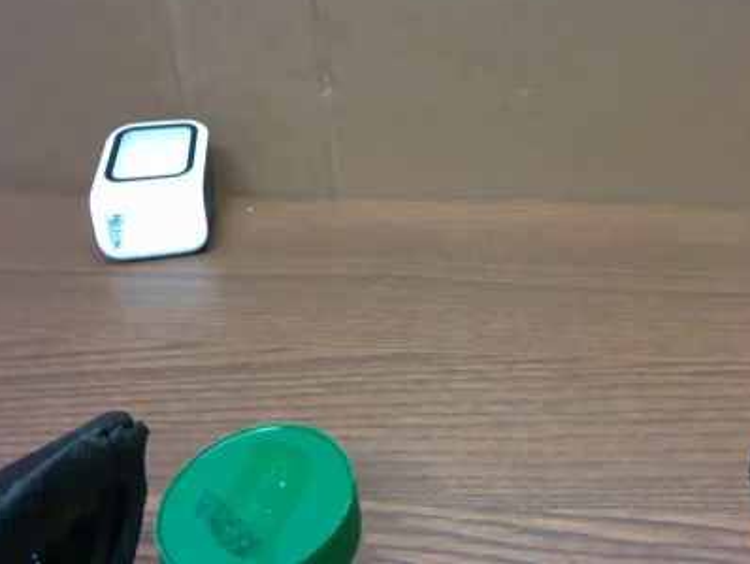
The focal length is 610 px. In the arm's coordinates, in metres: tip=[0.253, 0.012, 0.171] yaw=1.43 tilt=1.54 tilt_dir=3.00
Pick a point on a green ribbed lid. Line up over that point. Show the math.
Green ribbed lid: pixel (260, 500)
Going straight down, the gripper lands: below the image
Offset right in the image ≈ -0.069 m
Offset up in the image ≈ 0.073 m
Image right, in the arm's axes = (cos(yaw), sin(yaw)) = (cos(1.43), sin(1.43)) = (0.140, 0.990)
Image up, in the arm's axes = (-sin(yaw), cos(yaw)) = (-0.990, 0.140)
Move = offset right * image right + offset up * image up = -0.069 * (0.140, 0.990) + 0.073 * (-0.990, 0.140) = (-0.082, -0.058) m
Target = tip + move = (0.253, 0.012) + (-0.082, -0.058) = (0.171, -0.046) m
Distance to move = sqrt((-0.082)^2 + (-0.058)^2) = 0.100 m
Already lined up (within 0.02 m)? 0.100 >= 0.02, so no
